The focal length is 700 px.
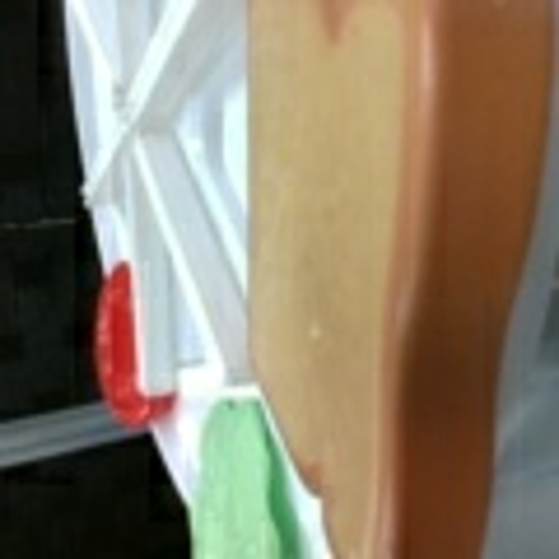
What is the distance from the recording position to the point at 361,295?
0.083m

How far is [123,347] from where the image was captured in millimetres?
294

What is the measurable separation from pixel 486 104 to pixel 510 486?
0.088 m

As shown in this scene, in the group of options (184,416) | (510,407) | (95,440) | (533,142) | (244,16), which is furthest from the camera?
(95,440)

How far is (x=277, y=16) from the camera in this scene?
0.362 ft

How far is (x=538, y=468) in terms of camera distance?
0.134 metres

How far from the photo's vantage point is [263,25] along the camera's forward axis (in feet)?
0.390

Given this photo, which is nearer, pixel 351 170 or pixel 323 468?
pixel 351 170

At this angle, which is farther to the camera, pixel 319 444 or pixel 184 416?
pixel 184 416

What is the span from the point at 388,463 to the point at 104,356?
0.800 feet

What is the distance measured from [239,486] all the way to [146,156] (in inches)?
3.72

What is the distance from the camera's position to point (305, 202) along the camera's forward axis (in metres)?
0.103

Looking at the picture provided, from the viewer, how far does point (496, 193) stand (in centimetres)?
6.6

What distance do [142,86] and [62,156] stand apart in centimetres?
50.6

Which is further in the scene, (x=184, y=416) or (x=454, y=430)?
(x=184, y=416)

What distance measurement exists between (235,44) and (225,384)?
0.075 metres

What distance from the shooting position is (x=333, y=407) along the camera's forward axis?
0.323ft

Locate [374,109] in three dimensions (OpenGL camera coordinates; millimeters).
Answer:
(8, 20, -74)

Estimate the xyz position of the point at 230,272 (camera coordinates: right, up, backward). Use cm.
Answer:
(-1.8, 0.7, -17.2)

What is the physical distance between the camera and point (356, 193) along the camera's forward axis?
82mm

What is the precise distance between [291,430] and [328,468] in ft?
0.066

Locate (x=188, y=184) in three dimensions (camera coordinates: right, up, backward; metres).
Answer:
(-0.030, 0.031, -0.187)

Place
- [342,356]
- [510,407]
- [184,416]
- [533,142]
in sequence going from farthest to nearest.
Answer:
[184,416] > [510,407] > [342,356] > [533,142]
